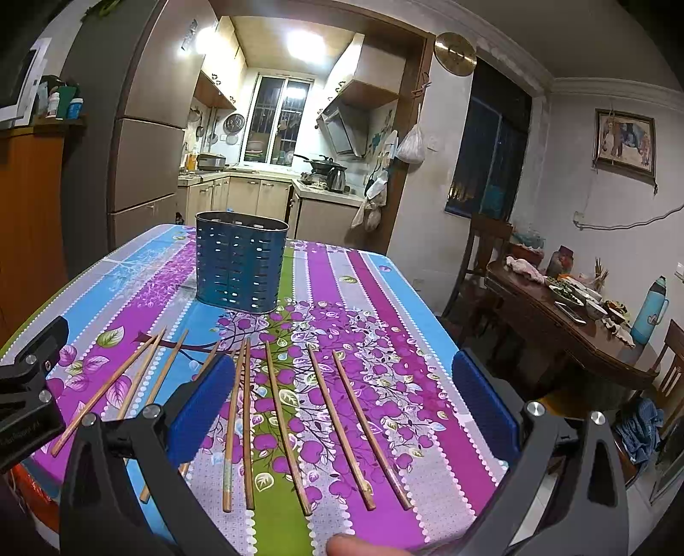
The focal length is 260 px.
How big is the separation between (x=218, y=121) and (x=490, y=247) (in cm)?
345.2

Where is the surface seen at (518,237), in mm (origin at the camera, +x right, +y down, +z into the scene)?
(1398, -367, 1740)

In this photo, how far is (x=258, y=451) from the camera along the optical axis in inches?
7.90

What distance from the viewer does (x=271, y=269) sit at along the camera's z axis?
384 mm

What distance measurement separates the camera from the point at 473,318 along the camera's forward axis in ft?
5.512

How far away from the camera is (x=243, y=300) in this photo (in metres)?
0.393

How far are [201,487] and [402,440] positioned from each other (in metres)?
0.209

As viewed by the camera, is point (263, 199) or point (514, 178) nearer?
point (514, 178)

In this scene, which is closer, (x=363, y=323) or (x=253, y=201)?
(x=363, y=323)

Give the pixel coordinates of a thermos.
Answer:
(650, 310)

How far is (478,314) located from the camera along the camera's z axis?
166.6 centimetres

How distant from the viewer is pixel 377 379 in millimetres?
330

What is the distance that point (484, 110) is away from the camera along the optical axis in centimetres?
146.3

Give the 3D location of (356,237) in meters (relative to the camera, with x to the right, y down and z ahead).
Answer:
(0.090, -0.335, 1.898)

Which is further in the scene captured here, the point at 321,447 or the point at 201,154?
the point at 201,154

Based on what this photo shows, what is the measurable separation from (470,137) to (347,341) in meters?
1.848

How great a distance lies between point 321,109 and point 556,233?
2.743 meters

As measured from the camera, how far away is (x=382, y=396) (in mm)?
303

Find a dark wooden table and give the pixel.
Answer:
[568, 334]
